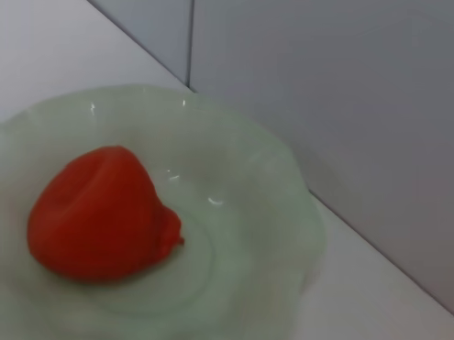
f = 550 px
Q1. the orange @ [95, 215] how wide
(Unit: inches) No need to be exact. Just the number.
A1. 3

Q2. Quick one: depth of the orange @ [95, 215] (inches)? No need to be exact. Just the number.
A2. 12

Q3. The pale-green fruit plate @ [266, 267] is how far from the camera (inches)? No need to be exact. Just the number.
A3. 14

